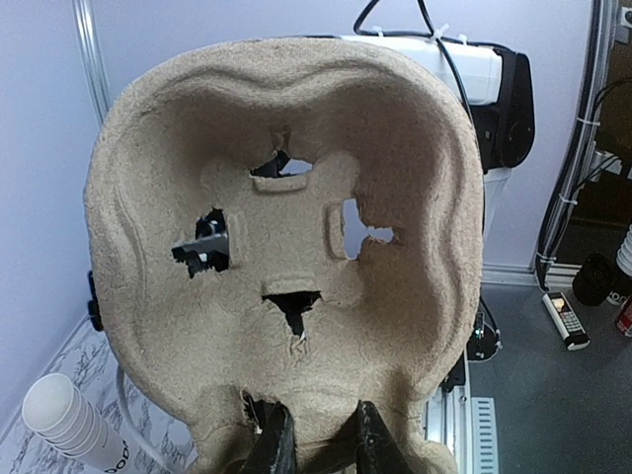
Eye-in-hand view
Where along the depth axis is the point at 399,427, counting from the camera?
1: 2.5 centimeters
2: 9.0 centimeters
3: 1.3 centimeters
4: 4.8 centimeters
2: 9.0 centimeters
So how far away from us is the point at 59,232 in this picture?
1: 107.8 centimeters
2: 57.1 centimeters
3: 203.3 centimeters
2: 57.1 centimeters
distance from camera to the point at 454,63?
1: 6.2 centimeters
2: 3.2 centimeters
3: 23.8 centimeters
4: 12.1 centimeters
3: 23.8 centimeters
